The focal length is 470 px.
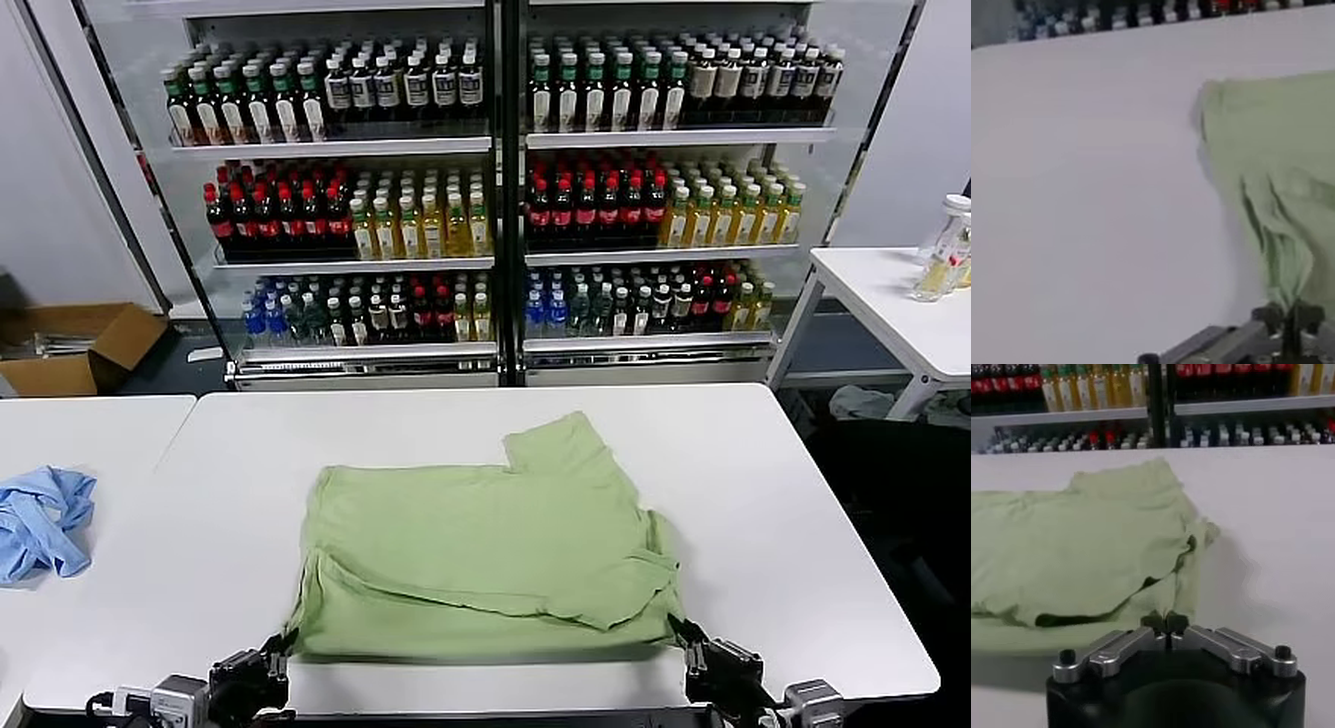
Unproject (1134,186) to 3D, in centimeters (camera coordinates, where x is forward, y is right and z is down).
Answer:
(38.1, -1.2, 0.4)

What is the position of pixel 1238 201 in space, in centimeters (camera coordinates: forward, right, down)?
(33.2, 6.2, 1.4)

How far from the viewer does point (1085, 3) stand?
1.493 metres

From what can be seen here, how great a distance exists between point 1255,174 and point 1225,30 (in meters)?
0.307

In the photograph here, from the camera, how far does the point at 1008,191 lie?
0.409m

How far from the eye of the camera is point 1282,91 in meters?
0.444

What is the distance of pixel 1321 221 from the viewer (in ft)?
0.957

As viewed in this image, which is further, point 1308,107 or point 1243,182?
point 1308,107

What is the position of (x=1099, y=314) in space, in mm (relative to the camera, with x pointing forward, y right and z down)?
(291, -31, 80)

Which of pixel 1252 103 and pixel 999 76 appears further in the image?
pixel 999 76

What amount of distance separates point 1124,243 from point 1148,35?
1.212 ft

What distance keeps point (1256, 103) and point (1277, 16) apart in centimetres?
22.9

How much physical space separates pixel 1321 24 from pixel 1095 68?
0.282 metres

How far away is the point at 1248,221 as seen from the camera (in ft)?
1.023

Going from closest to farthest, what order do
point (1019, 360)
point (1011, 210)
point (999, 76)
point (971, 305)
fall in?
point (1019, 360) → point (971, 305) → point (1011, 210) → point (999, 76)

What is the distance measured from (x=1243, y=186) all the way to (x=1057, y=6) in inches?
53.70

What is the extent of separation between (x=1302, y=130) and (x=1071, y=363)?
0.847ft

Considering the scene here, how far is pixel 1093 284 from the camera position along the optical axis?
1.017 feet

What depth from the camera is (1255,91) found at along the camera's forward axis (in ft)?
1.491

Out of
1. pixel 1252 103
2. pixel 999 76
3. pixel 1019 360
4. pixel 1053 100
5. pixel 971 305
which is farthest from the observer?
pixel 999 76

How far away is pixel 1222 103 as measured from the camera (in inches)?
17.69

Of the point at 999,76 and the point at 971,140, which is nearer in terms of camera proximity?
the point at 971,140

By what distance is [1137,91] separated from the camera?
505 millimetres
